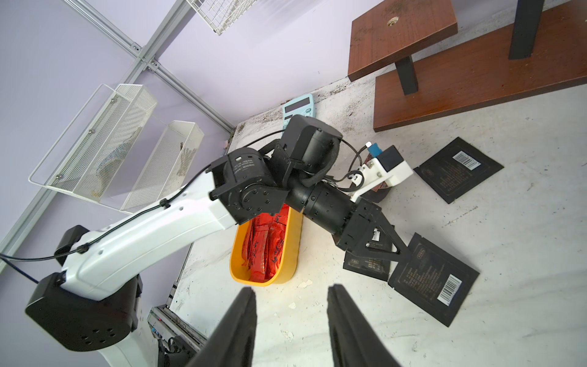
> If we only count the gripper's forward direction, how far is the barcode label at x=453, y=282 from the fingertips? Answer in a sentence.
Along where the gripper points, the separation between its tips and the barcode label at x=453, y=282 is 13.3 cm.
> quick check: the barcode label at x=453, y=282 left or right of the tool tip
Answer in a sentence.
Horizontally, the barcode label at x=453, y=282 is offset from the gripper to the right.
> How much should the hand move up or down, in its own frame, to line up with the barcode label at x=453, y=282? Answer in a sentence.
The gripper's vertical error to the barcode label at x=453, y=282, expressed in its own frame, is 15.6 cm down.
